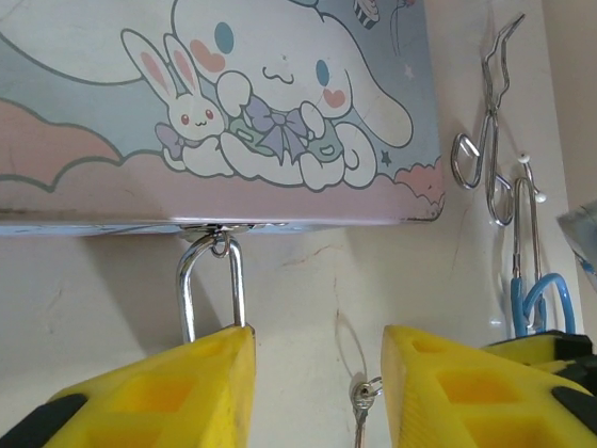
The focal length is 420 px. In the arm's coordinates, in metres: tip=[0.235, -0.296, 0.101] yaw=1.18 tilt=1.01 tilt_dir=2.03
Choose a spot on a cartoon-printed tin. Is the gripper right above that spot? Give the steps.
Cartoon-printed tin: pixel (164, 82)
Going straight down, the gripper lands at: (146, 328)
Error right in the image ≈ -0.034 m (as if seen from straight overhead; perspective puts the point's pixel right of the landing spot)
Error up in the image ≈ 0.056 m
Image right, in the arm's axes = (cos(yaw), sin(yaw)) = (cos(1.18), sin(1.18)) = (0.381, 0.925)
Image up, in the arm's axes = (-sin(yaw), cos(yaw)) = (-0.925, 0.381)
Move = error right × image right + error up × image up = -0.034 × (0.381, 0.925) + 0.056 × (-0.925, 0.381) = (-0.065, -0.010) m
Goal = tip + move = (0.235, -0.296) + (-0.065, -0.010) = (0.170, -0.306) m
Distance to move = √((-0.065)² + (-0.010)²) = 0.066 m
Lined up (within 0.02 m)? 0.066 ≥ 0.02, so no
